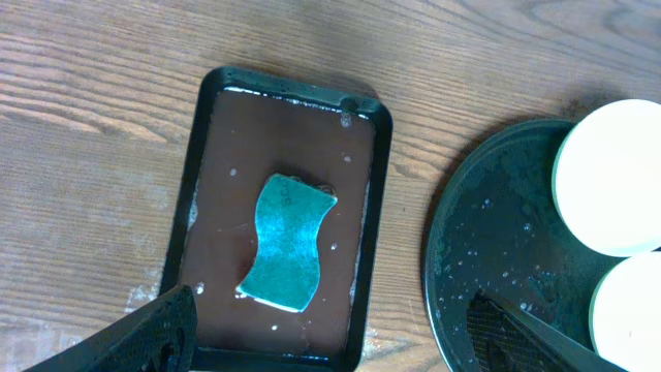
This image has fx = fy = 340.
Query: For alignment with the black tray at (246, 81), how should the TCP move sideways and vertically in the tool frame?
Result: 8.7 cm to the left, then 1.9 cm up
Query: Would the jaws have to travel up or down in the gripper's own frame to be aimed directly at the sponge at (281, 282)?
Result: down
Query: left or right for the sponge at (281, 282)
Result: left
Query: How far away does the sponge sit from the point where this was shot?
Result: 31.4 cm
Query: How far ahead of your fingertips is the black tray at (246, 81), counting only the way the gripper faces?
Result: 28.0 cm
